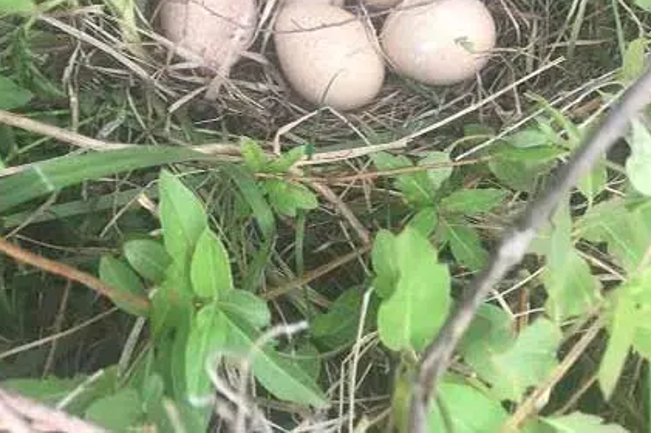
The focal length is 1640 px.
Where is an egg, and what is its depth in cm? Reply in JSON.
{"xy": [439, 36], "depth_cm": 94.8}
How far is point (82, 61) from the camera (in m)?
0.919
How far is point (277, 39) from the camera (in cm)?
95.0
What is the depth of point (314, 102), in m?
0.963
